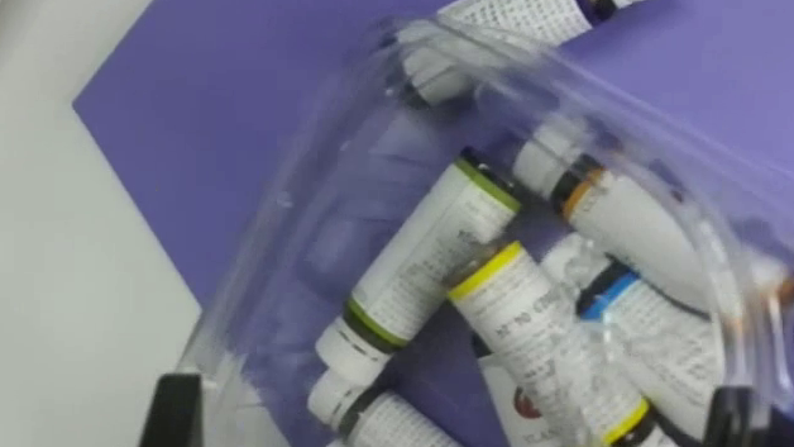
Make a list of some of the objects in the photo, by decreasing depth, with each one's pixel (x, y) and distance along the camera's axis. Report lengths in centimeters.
small white bottle: [469, 207]; 27.4 cm
small white bottle: [673, 353]; 25.1 cm

